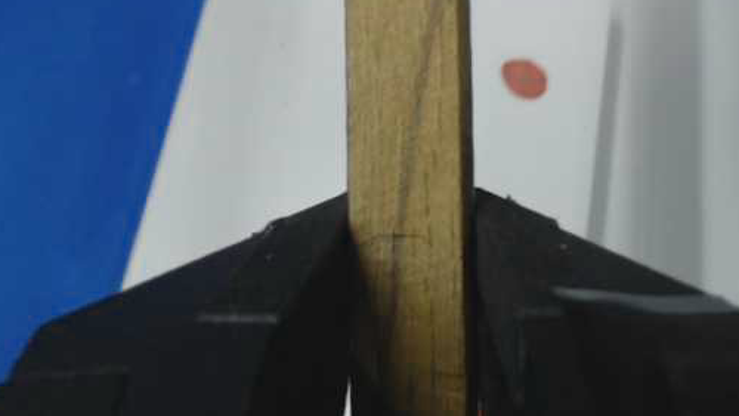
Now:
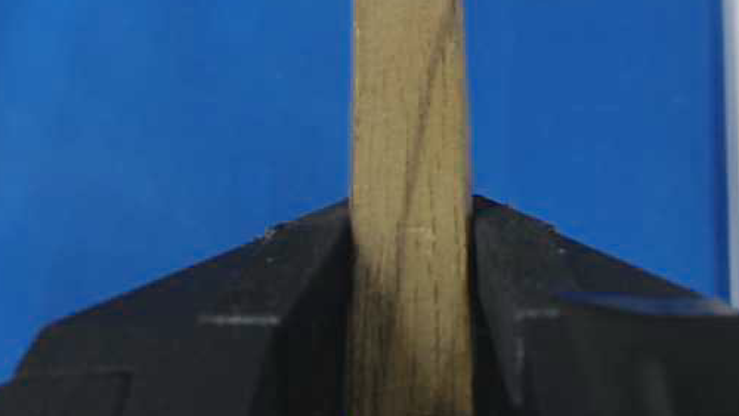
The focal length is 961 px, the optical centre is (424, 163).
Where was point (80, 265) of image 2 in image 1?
out of view
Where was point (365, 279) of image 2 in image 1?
moved
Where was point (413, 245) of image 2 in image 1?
moved
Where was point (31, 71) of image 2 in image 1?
out of view
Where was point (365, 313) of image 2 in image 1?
moved
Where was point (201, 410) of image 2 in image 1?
on the gripper
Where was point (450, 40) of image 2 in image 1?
moved
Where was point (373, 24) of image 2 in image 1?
moved
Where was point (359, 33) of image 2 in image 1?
moved
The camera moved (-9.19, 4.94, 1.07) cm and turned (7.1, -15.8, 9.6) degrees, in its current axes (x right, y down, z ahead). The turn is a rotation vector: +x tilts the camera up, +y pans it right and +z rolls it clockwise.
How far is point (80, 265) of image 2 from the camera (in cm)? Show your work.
Same point in image 1: out of view, so can't triangulate
Depth ≈ 30.6 cm
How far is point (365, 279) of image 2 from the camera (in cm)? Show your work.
Same point in image 1: it moved, so can't triangulate
Depth ≈ 12.9 cm
